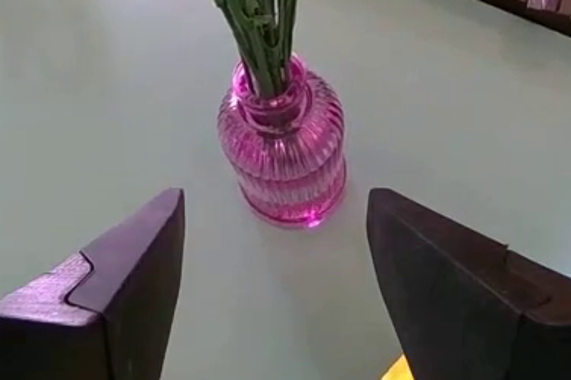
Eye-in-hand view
Along where the gripper points, the separation between its tips and the pink vase is 9.9 centimeters.
